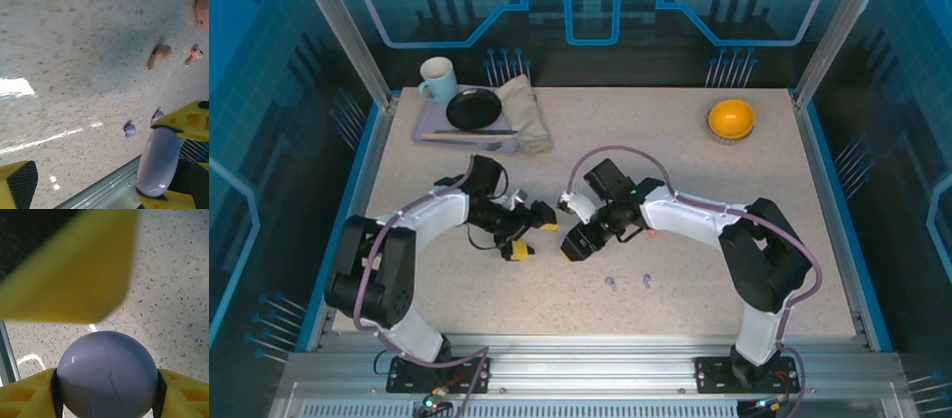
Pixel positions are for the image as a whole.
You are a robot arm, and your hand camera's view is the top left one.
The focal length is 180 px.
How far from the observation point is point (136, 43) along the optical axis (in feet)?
0.545

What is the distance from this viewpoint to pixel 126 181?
435 millimetres

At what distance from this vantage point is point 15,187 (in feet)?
0.249

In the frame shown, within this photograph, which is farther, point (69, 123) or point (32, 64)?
point (69, 123)

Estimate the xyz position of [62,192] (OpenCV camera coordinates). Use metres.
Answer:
(-0.054, 0.114, 0.231)

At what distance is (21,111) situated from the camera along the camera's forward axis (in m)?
0.121

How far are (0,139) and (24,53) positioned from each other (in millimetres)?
63

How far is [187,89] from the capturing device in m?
0.363

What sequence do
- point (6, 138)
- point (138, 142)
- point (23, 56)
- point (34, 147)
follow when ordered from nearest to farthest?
point (23, 56) < point (6, 138) < point (34, 147) < point (138, 142)

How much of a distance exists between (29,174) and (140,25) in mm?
142

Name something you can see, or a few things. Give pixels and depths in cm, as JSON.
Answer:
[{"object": "tabletop", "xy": [56, 51], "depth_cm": 11.4}]

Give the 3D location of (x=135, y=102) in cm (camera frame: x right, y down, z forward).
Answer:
(4.1, -0.3, 23.2)

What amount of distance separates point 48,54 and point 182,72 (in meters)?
0.246

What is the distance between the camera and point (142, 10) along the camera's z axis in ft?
0.480

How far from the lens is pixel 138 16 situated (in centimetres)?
14.8

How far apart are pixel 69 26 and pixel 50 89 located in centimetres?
4.5

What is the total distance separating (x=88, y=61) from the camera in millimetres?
138
